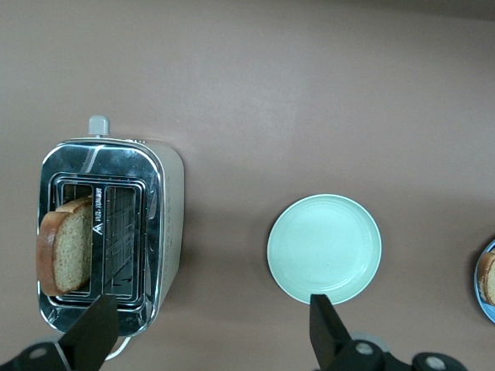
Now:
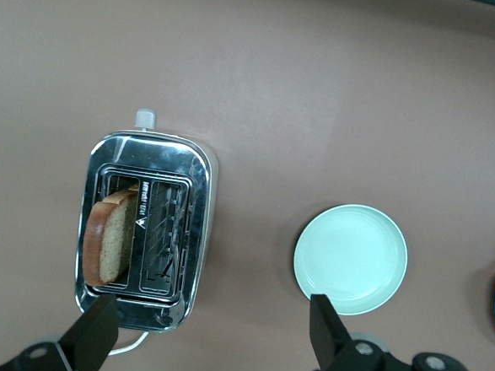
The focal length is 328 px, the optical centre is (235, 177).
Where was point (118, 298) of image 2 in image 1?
[82, 305]
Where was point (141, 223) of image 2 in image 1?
[98, 230]
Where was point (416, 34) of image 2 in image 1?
[371, 19]
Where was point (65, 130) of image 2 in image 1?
[29, 143]
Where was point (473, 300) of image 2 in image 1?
[452, 281]
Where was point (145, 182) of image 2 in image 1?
[98, 188]
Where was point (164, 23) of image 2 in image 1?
[119, 28]
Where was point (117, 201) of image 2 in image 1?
[71, 210]
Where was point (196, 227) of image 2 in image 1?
[152, 229]
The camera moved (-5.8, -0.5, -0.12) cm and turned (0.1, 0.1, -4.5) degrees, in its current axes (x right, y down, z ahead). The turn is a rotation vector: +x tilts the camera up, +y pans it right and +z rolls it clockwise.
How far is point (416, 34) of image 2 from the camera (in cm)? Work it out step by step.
In image 1: (371, 19)
Lens distortion: small
With the camera's turn undone = (371, 19) rotated by (-0.1, -0.1, 4.5) degrees = (382, 31)
Parallax in x = 382 - 416 = -34 px
Pixels from centre = 382 - 235 = 147 px
Depth = (focal length · move right - pixels from centre · move ahead) / parallax = (328 · (-5.8) - 147 · (-0.12)) / (-34) = (-1902.4 - (-17.64)) / (-34) = -1884.76 / (-34) = 55.4 cm
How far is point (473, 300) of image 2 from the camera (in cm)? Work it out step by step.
In image 1: (452, 281)
Lens distortion: small
With the camera's turn undone = (452, 281) rotated by (-0.1, -0.1, 4.5) degrees = (442, 298)
Parallax in x = 442 - 473 = -31 px
Pixels from centre = 442 - 235 = 207 px
Depth = (focal length · move right - pixels from centre · move ahead) / parallax = (328 · (-5.8) - 207 · (-0.12)) / (-31) = (-1902.4 - (-24.84)) / (-31) = -1877.56 / (-31) = 60.6 cm
